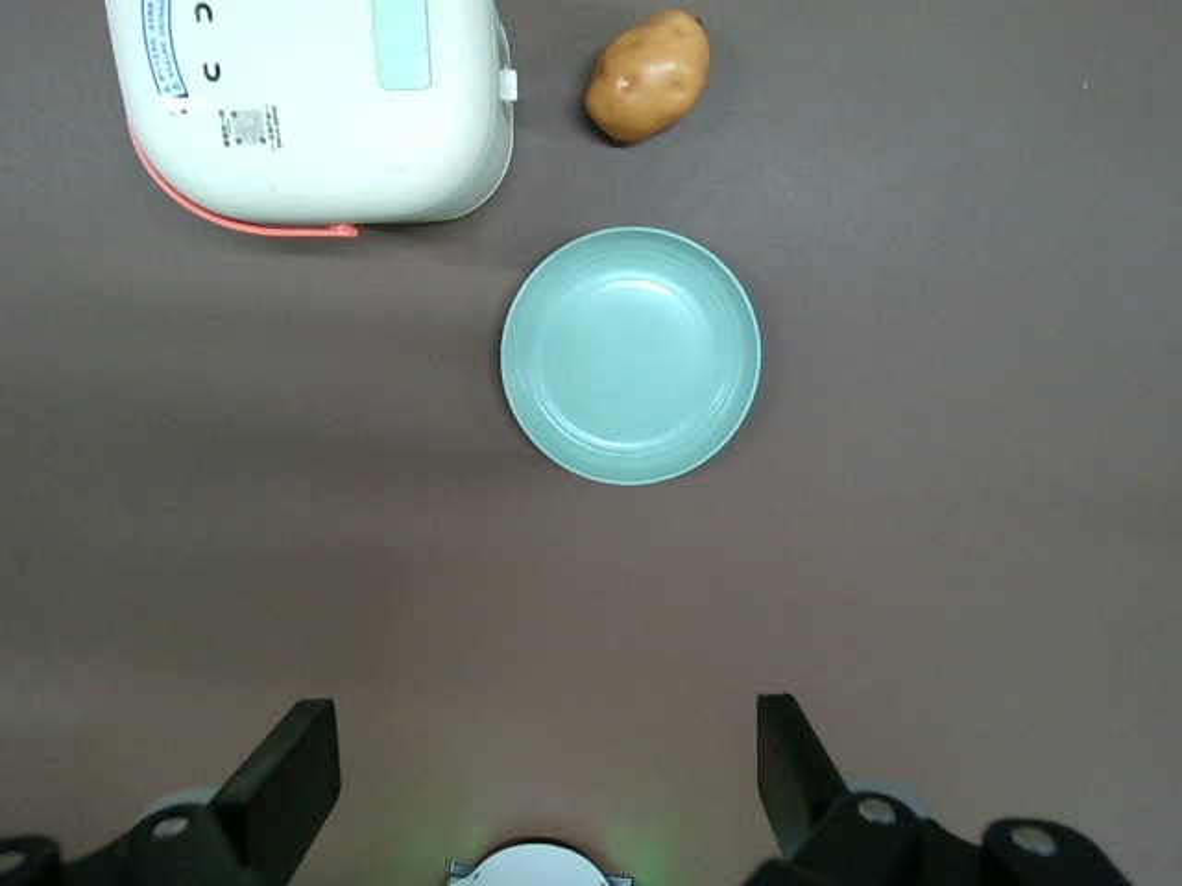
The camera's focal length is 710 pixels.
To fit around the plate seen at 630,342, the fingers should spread 19.9 centimetres.
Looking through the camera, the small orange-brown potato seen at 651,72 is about 46.1 centimetres away.
